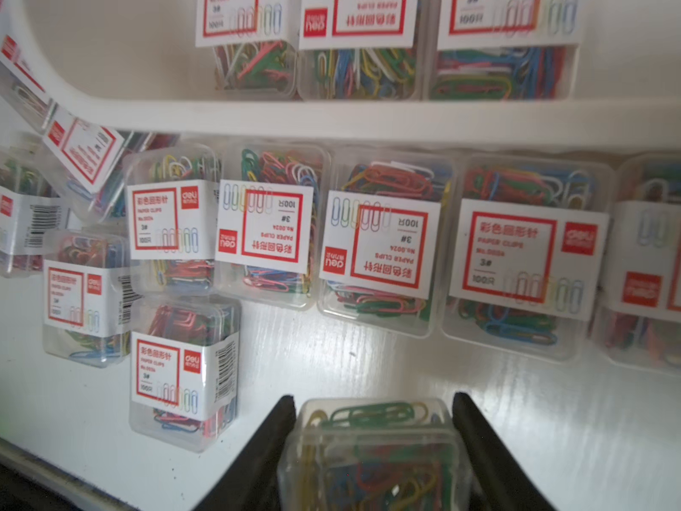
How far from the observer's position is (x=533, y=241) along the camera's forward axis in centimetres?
9.7

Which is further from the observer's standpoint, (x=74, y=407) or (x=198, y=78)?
(x=74, y=407)

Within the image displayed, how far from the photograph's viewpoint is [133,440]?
0.201 metres

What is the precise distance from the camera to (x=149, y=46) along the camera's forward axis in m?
0.146

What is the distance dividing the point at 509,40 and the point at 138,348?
21.7 cm

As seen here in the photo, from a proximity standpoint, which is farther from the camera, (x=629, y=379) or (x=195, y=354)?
(x=195, y=354)

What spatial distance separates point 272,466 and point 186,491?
0.158m

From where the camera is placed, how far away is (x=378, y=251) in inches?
4.61

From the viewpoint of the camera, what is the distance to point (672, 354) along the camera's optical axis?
0.286 feet

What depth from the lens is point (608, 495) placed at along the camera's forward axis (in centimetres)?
11.1

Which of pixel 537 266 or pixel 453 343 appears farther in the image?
pixel 453 343

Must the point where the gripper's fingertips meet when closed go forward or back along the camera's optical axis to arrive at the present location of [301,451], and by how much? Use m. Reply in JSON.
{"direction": "back", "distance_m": 0.024}

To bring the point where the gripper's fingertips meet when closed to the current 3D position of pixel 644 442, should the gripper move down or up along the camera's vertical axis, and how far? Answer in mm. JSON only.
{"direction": "down", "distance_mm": 23}

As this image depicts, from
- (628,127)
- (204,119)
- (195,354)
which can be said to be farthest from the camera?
(195,354)

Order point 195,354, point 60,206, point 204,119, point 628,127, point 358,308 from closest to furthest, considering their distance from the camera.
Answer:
point 628,127
point 204,119
point 358,308
point 195,354
point 60,206

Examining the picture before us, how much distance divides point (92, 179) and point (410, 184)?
0.565 ft

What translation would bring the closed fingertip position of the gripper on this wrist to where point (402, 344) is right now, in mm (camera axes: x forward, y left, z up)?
(42, -20, 9)

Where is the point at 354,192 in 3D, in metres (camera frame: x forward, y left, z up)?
(0.119, -0.007, 0.025)

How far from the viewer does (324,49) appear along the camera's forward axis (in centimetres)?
12.1

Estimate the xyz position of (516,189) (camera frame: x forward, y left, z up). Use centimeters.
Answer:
(9.9, -6.6, 2.3)

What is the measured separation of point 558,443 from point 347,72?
17.5 cm

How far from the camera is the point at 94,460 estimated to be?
0.213 metres

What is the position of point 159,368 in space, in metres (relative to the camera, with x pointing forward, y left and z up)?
(0.160, 0.093, -0.055)

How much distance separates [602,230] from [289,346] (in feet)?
0.480

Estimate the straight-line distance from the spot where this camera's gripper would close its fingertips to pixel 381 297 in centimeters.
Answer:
4.3

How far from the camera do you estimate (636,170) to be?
0.086 m

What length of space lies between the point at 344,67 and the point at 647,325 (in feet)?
0.477
